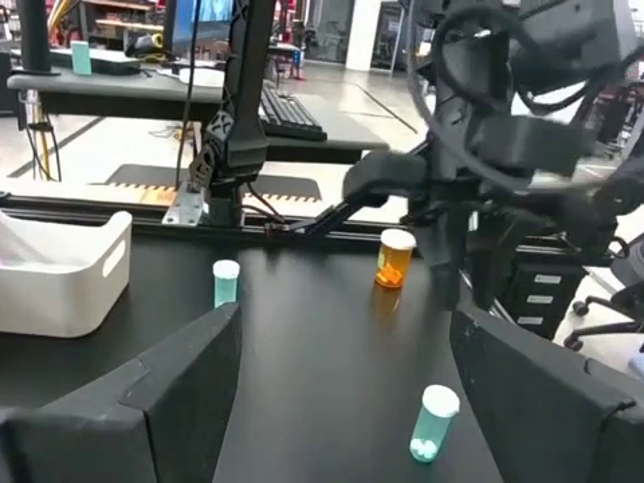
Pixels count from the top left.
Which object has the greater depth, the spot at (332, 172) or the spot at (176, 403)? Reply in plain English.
The spot at (332, 172) is the more distant one.
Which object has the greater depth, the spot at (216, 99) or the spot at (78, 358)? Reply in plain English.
The spot at (216, 99) is the more distant one.
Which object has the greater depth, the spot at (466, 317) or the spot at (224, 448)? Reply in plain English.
The spot at (224, 448) is the more distant one.
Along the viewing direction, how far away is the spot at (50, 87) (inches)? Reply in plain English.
Somewhere near 30.9in.
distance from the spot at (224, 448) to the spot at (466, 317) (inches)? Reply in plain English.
They're about 11.6in apart.
